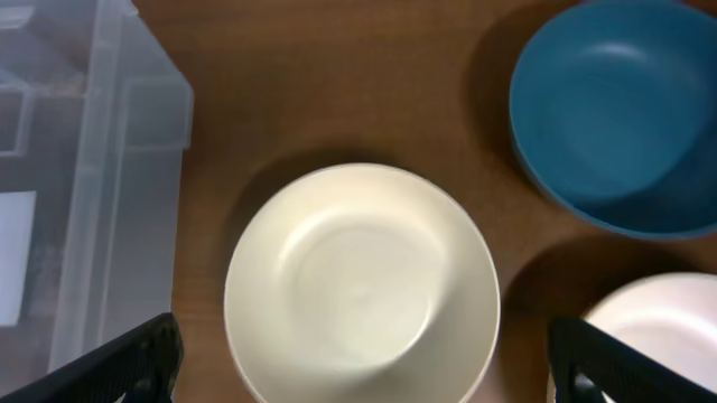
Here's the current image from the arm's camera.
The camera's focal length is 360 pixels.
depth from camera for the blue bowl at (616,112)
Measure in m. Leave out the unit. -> 0.332
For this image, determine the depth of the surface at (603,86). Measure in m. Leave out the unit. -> 0.337
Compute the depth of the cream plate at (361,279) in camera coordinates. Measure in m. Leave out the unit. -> 0.314
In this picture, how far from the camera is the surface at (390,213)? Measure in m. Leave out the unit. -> 0.313
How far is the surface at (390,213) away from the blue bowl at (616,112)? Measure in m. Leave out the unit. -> 0.231
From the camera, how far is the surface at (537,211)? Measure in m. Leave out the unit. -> 0.319
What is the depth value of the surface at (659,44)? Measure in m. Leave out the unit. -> 0.323
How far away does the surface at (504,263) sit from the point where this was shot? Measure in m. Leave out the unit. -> 0.311
